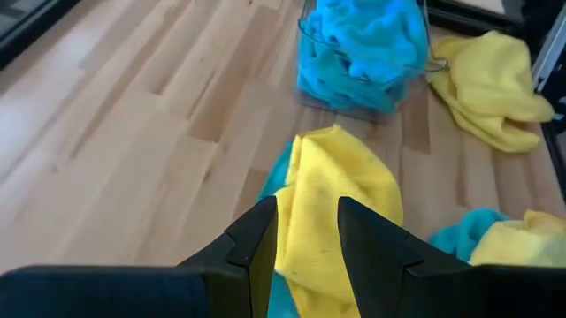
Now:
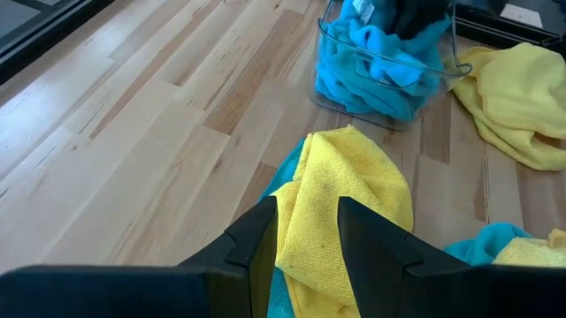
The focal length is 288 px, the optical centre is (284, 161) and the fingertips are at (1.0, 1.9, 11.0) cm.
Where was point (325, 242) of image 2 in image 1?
[326, 246]
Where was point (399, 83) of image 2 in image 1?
[379, 80]
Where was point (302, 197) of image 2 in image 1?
[298, 203]
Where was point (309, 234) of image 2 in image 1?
[309, 240]
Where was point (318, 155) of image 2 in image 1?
[309, 159]
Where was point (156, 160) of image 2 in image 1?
[144, 175]
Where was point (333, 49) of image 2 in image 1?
[312, 50]
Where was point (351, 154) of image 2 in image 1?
[340, 155]
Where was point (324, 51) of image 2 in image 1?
[303, 52]
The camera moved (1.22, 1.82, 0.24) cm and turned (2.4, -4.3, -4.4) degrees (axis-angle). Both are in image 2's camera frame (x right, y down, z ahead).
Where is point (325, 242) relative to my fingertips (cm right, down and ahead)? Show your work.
Same point in image 1: (326, 246)
Lens distortion: small
Corrected for the turn = (326, 246) rotated by (-2.4, 4.3, 4.4) degrees = (342, 264)
Shift in y = 264 - 242 = 22 px
Pixels from centre = 264 - 161 = 103 px
Depth = (focal length * move down - pixels from centre * move ahead) / shift = (288 * 1.82 - 103 * 0.24) / 22 = (524.16 - 24.72) / 22 = 499.44 / 22 = 22.7 cm
Right of the camera = (x - centre x) * depth / focal length = (325 - 284) * 22.7 / 288 = 3.2 cm
Down from the camera = (y - centre y) * depth / focal length = (242 - 161) * 22.7 / 288 = 6.4 cm
Offset = (right, down, depth) - fingertips = (3.2, 6.4, 22.7) - (1.0, 1.9, 11.0) = (2.2, 4.5, 11.7) cm
Between the fingers? no
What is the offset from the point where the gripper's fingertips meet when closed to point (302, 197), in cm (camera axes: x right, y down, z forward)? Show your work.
Same point in image 1: (298, 203)
Lens distortion: small
Corrected for the turn = (298, 203) rotated by (-2.4, 4.3, 4.4) degrees = (316, 217)
Shift in y = 217 - 197 = 20 px
Pixels from centre = 217 - 161 = 56 px
Depth = (focal length * move down - pixels from centre * move ahead) / shift = (288 * 1.82 - 56 * 0.24) / 20 = (524.16 - 13.44) / 20 = 510.72 / 20 = 25.5 cm
Right of the camera = (x - centre x) * depth / focal length = (302 - 284) * 25.5 / 288 = 1.6 cm
Down from the camera = (y - centre y) * depth / focal length = (197 - 161) * 25.5 / 288 = 3.2 cm
Offset = (right, down, depth) - fingertips = (1.6, 3.2, 25.5) - (1.0, 1.9, 11.0) = (0.6, 1.3, 14.5) cm
Between the fingers? no
